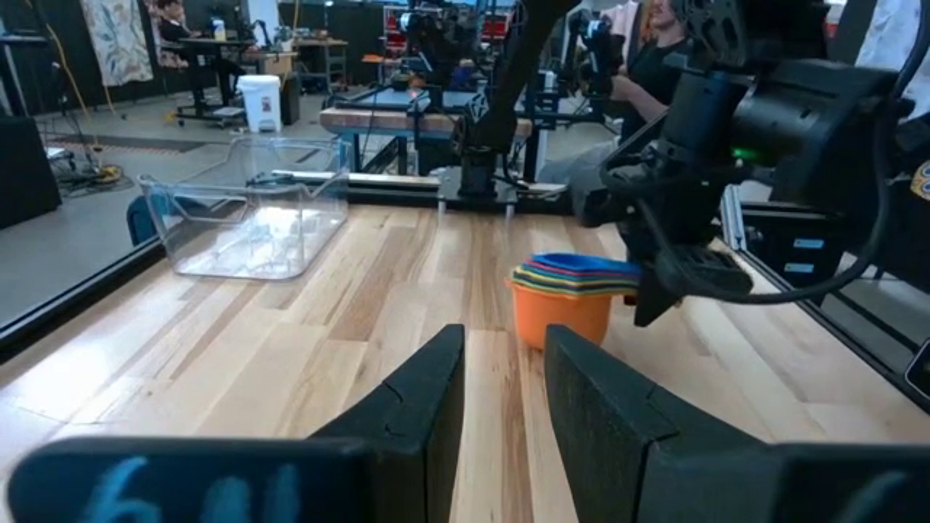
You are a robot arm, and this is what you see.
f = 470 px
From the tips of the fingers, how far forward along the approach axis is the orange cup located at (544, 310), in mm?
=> 250 mm from the fingertips.
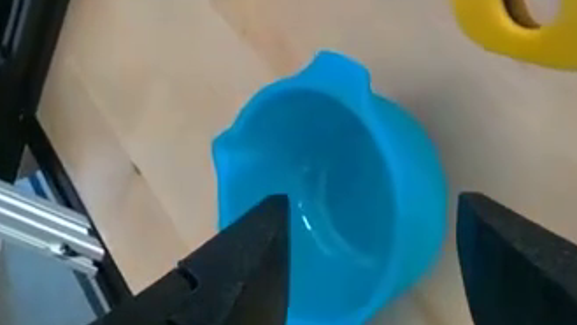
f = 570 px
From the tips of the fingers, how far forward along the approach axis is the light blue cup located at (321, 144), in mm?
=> 51 mm from the fingertips.
